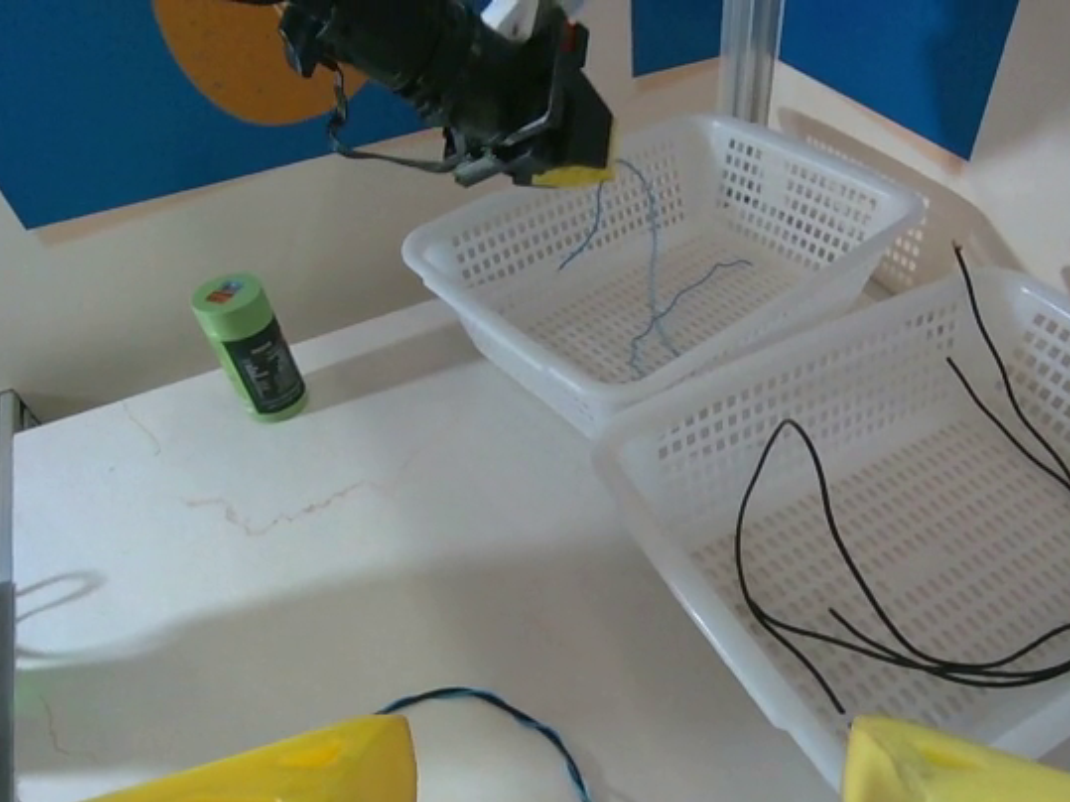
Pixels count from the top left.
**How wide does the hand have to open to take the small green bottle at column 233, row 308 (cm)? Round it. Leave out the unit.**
4

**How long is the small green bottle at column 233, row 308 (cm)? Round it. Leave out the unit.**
11

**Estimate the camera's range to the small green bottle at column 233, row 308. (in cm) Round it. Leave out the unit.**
54

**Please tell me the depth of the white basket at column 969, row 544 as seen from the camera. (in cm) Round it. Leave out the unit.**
51

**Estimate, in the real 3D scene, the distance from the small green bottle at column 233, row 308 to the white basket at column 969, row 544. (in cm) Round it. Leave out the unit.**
52

